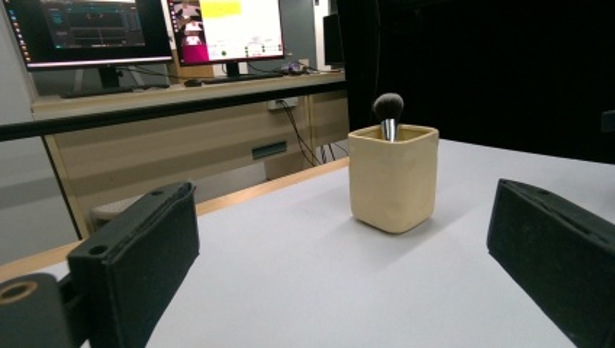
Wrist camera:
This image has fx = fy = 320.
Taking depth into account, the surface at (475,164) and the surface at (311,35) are 3716 mm apart.
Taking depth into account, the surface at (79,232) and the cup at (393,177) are 1376 mm apart.
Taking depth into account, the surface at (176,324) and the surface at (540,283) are 260 mm apart.
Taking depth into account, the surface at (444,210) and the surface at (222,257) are 277 mm apart.
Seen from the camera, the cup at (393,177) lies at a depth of 325 mm.
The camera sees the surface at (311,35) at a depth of 3861 mm.
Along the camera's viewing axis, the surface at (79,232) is 1241 mm out.
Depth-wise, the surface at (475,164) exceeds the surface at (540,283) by 481 mm.
